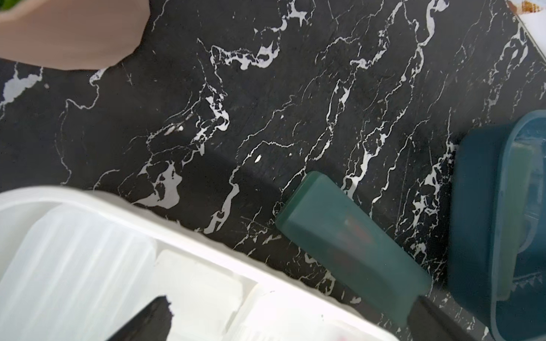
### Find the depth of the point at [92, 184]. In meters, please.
Around 0.218 meters.

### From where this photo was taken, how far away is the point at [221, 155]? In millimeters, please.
Maybe 239 millimeters.

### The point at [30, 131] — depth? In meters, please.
Roughly 0.206 meters from the viewpoint.

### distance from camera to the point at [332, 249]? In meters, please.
Approximately 0.251 meters.

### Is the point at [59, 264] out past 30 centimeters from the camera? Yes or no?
no

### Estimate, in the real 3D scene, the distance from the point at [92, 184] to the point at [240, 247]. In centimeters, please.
roughly 13.6 centimeters

